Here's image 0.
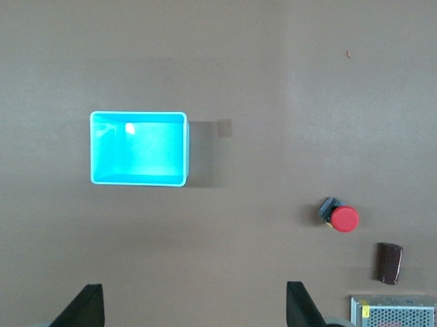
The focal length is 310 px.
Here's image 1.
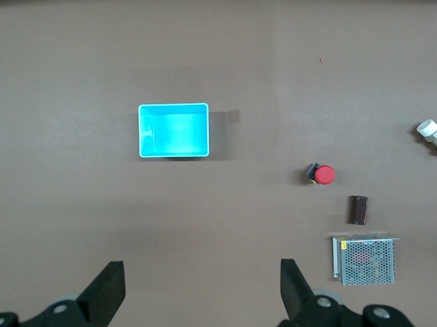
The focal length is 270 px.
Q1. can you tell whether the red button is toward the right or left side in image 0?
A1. right

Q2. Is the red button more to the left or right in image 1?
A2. right

